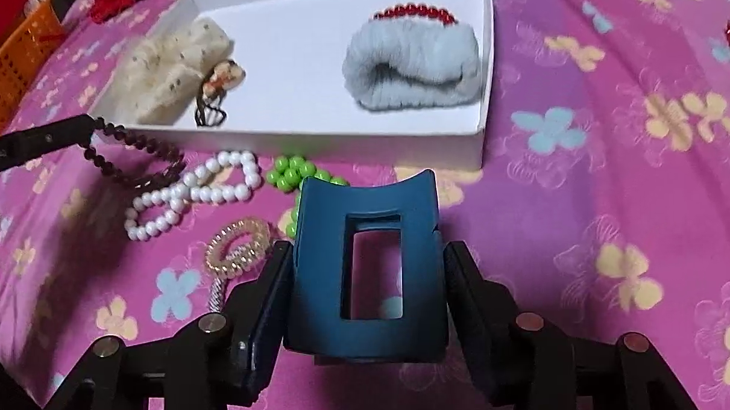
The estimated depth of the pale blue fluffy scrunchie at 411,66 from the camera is 0.199 m.
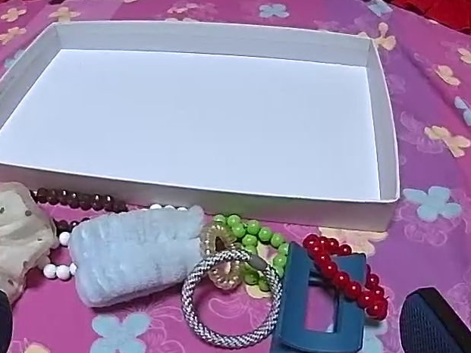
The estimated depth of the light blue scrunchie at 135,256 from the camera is 0.252 m.
